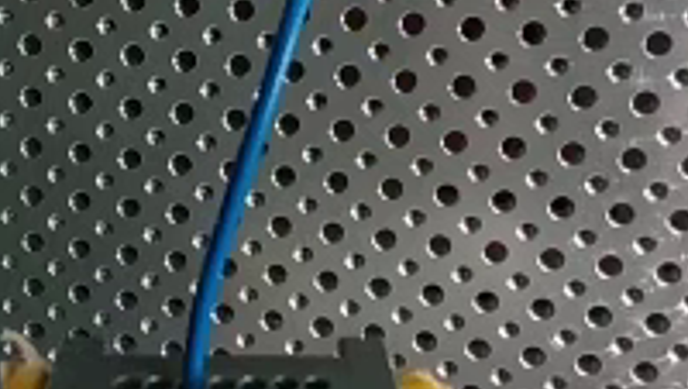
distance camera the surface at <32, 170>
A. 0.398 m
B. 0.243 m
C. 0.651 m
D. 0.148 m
A
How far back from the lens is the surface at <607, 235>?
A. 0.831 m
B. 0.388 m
B
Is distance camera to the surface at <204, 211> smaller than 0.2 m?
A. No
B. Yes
A
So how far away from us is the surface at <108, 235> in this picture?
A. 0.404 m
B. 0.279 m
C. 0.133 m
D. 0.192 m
A
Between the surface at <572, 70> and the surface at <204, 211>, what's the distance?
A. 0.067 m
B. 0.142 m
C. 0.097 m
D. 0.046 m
B
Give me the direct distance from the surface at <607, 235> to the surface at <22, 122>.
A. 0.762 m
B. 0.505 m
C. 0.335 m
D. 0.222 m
D
